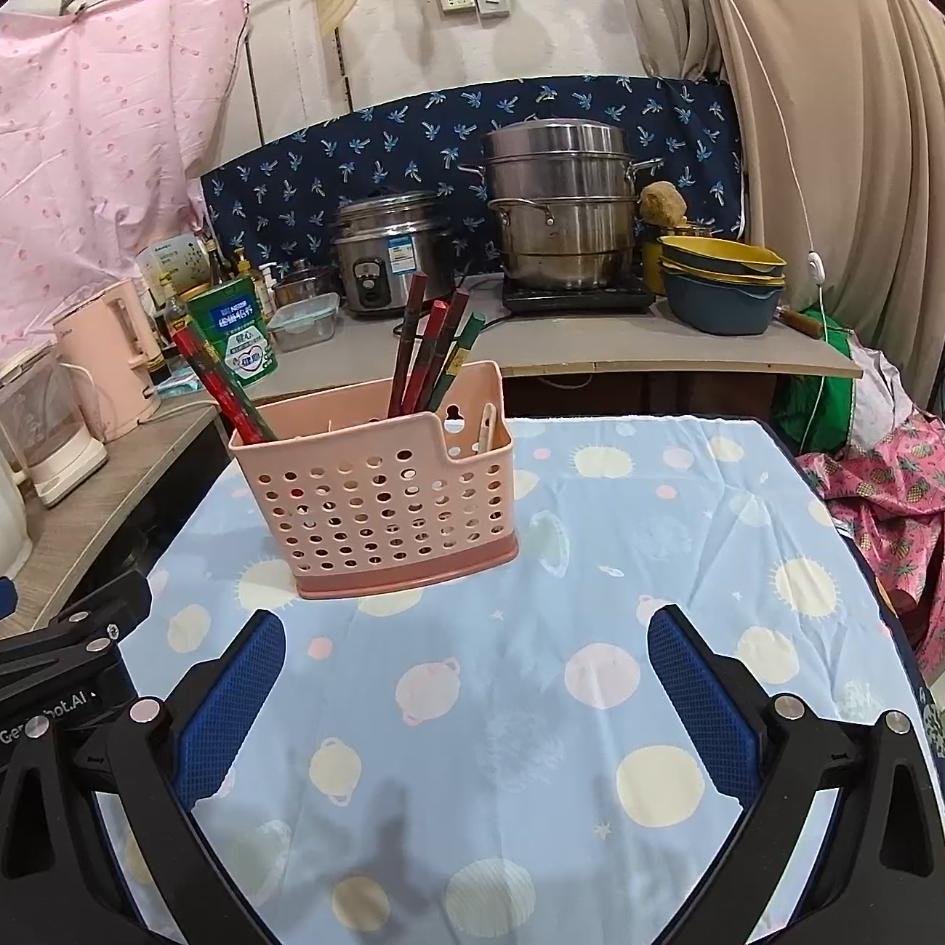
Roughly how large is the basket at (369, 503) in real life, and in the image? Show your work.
True size: about 17.8 cm
Edge pixels: (260, 508), (511, 462)
Apparent size = sqrt((511 - 260)^2 + (508 - 462)^2) = 255 px
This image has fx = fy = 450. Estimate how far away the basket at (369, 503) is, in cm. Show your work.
Distance from the camera = focal length * true size / apparent size = 450 * 17.8 / 255 = 31.4 cm
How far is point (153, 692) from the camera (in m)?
0.270
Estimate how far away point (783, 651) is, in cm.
24.3
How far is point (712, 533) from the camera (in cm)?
34.5
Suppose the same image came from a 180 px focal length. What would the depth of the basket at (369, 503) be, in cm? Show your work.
Distance from the camera = focal length * true size / apparent size = 180 * 17.8 / 255 = 12.6 cm
